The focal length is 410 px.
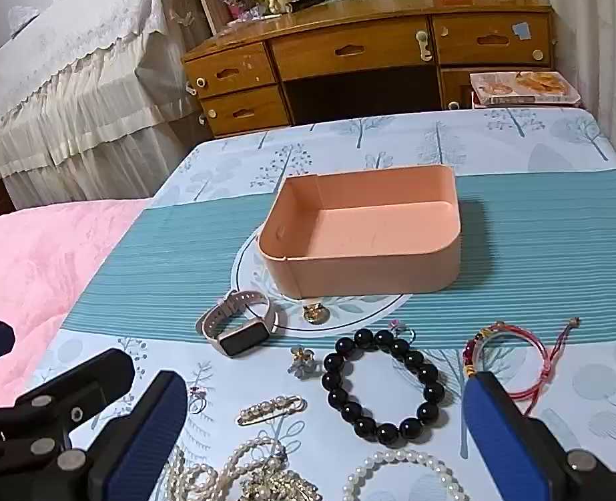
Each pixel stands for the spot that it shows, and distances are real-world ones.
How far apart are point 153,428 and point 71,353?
1.284ft

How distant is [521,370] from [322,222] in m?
0.26

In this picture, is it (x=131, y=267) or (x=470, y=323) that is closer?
(x=470, y=323)

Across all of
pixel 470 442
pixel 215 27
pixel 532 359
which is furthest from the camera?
pixel 215 27

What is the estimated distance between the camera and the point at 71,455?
0.07 metres

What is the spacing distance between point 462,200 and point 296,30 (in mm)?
948

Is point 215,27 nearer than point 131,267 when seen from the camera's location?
No

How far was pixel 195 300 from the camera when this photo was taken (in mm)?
405

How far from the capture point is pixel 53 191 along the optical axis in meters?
1.79

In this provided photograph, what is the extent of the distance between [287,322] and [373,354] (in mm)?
84

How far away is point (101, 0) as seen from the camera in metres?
1.26

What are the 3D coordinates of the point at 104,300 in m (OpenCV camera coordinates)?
(-0.249, 0.059, 0.453)

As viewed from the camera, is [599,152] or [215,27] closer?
[599,152]

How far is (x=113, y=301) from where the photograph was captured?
1.466ft

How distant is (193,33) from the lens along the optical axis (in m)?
1.39

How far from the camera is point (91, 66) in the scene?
1.36m

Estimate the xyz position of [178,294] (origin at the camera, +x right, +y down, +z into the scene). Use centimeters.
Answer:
(-13.9, 4.6, 42.1)

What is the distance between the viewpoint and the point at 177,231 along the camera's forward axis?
0.52 meters

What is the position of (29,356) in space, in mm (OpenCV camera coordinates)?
(-527, 193, 621)

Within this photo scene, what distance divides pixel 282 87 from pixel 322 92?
0.23 meters

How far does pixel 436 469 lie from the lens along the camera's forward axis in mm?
219

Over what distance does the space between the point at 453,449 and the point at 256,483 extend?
0.433 feet

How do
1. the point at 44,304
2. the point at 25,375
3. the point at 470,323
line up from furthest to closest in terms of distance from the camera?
the point at 44,304, the point at 25,375, the point at 470,323
